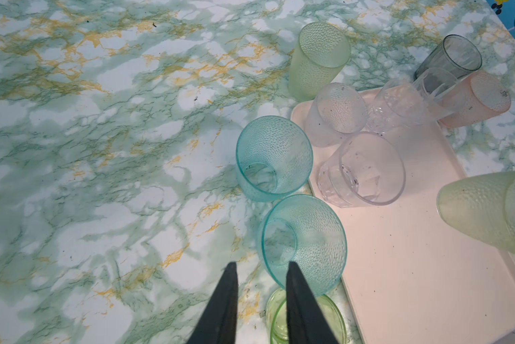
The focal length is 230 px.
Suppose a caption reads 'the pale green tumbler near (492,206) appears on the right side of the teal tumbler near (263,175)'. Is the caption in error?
no
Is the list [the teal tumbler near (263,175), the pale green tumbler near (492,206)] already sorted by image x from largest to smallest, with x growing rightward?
no
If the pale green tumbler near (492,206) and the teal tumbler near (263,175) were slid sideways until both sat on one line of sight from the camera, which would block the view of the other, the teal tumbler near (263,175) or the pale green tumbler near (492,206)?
the pale green tumbler
